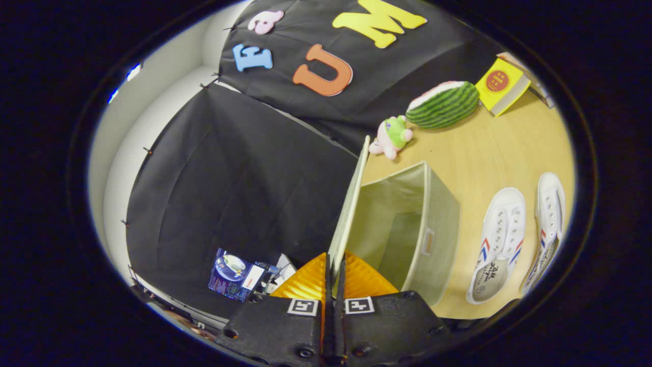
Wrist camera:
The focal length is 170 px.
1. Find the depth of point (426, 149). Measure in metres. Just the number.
0.488
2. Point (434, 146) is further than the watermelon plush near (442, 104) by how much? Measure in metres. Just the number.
0.097
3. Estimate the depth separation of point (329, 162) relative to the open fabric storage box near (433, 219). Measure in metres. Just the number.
0.914
